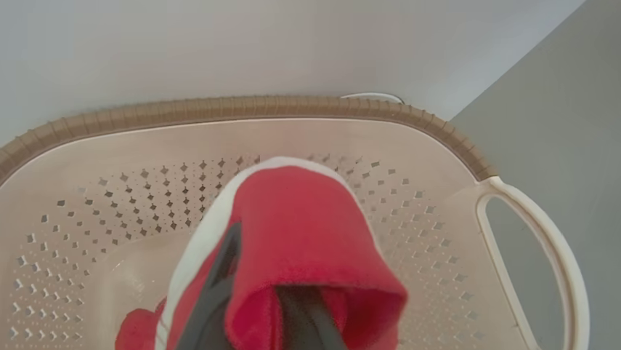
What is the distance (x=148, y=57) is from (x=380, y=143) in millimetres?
153

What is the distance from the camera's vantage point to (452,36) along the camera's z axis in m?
0.23

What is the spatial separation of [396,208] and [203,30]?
0.560ft

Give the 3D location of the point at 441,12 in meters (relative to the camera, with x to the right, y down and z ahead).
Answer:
(0.071, -0.088, 0.210)

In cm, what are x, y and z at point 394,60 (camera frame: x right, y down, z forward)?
(5.3, -7.2, 24.0)

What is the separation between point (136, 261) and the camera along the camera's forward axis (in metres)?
0.28

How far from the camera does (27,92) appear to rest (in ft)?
0.53

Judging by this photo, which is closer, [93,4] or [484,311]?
[93,4]

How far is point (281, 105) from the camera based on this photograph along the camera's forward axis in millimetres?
233

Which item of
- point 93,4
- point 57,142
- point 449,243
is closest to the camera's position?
point 93,4

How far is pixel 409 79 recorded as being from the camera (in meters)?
0.27

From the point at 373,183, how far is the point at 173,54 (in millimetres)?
160

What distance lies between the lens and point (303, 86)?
23.5 centimetres

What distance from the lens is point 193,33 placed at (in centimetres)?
16.7

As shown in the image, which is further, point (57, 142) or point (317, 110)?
point (317, 110)

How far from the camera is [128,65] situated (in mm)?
170

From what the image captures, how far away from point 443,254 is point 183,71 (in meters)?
0.19

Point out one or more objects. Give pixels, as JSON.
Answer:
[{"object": "cloth", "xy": [303, 248]}]
